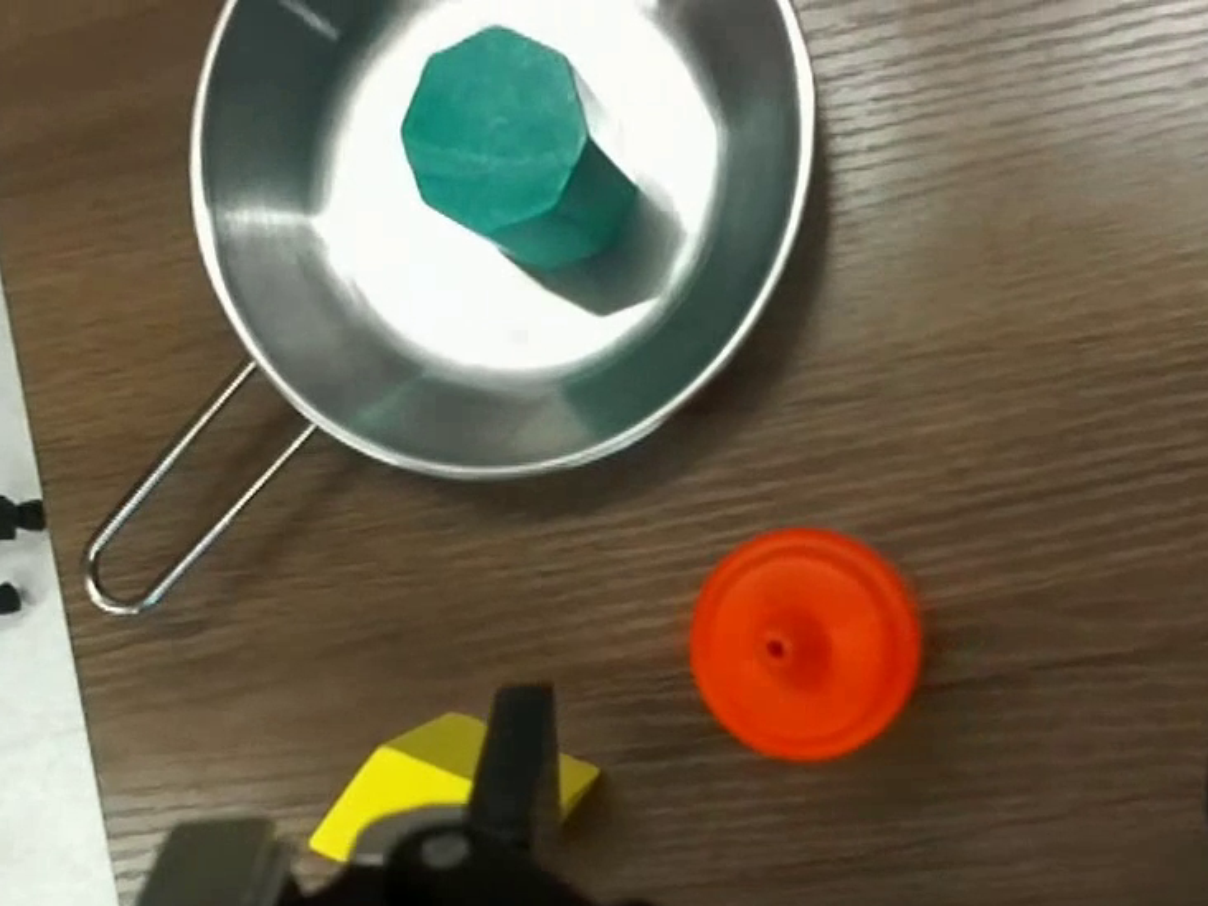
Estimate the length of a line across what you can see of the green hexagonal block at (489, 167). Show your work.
True span ≈ 3.6 cm
Edges: (426, 202), (584, 117)
Apparent span = √((584 − 426)² + (202 − 117)²) = 179 px
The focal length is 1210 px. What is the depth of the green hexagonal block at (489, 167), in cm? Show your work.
Depth = focal length × true span / apparent span = 1210 × 3.6 / 179 = 24.3 cm
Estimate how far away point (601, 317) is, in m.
0.281
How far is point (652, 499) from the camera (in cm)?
28.6
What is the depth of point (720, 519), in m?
0.282
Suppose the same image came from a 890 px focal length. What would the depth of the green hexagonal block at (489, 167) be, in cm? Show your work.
Depth = focal length × true span / apparent span = 890 × 3.6 / 179 = 17.9 cm
